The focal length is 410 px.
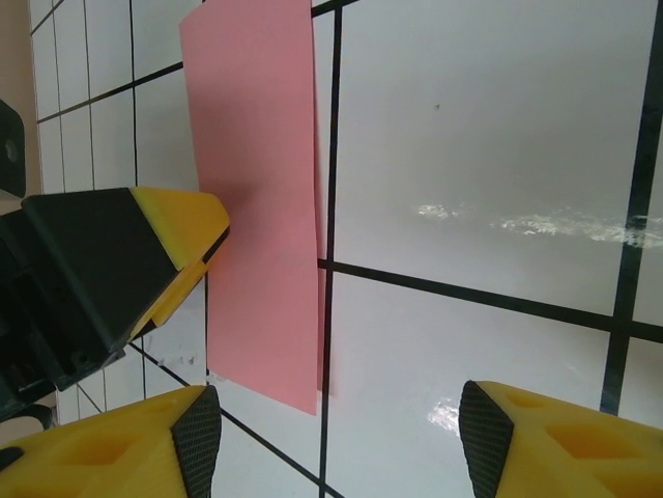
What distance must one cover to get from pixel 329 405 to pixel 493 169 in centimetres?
11.6

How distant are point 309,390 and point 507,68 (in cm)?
14.6

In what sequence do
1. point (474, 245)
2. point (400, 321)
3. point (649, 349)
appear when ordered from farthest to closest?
point (400, 321) > point (474, 245) > point (649, 349)

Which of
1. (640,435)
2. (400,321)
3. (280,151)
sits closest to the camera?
(640,435)

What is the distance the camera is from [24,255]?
0.462ft

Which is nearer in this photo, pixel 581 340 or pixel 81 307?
pixel 581 340

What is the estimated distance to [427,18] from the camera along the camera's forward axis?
12.8 cm

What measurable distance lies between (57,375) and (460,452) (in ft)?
0.460

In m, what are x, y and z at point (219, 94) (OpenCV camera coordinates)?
(-0.059, -0.083, 0.214)

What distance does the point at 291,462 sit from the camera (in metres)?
0.198

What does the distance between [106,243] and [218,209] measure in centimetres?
5.1

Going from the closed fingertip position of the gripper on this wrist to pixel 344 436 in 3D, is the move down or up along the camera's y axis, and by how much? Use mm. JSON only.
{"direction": "down", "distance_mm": 42}

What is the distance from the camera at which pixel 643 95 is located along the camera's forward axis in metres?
0.093

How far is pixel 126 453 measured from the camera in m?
0.063

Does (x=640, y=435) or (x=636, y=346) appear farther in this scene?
(x=636, y=346)

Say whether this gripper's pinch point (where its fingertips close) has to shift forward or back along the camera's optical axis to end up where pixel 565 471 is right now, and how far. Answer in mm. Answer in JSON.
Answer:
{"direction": "back", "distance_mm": 37}

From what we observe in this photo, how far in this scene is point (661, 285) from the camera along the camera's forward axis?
94mm

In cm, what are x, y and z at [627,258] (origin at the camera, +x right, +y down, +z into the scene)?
(7.1, 0.1, 9.8)

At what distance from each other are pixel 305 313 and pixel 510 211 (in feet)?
0.322

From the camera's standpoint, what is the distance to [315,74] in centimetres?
16.4

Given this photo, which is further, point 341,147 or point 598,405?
point 341,147

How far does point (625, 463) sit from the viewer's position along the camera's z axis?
0.189 ft

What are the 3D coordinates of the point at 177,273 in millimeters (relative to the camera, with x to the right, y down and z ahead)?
(-57, 7, 152)

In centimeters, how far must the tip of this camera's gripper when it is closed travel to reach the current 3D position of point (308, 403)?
9.9

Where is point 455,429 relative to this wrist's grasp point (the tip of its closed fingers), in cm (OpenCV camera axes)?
(3.9, 2.3, 4.1)

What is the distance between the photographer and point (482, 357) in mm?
126

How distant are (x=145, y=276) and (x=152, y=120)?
16.7 centimetres
